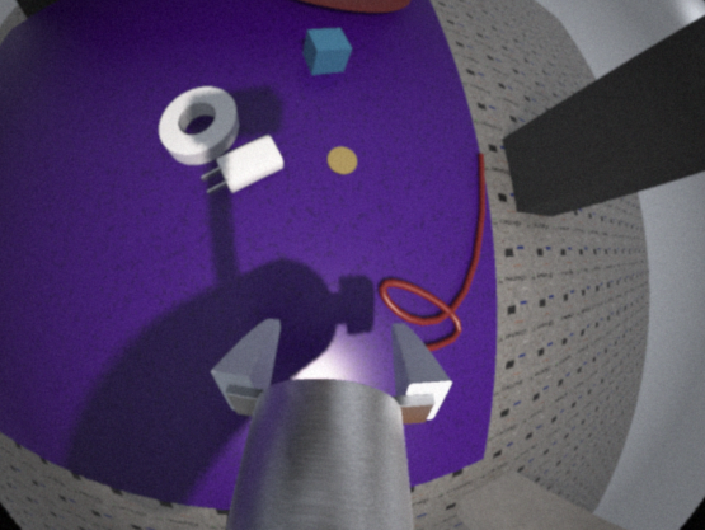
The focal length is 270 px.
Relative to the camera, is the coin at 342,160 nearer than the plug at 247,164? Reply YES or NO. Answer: NO.
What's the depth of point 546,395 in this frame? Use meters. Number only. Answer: 1.253
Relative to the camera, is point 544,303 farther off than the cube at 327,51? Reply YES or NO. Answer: YES.
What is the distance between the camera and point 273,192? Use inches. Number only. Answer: 7.6
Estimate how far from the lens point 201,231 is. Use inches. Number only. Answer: 6.9
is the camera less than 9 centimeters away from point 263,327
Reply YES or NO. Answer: NO.
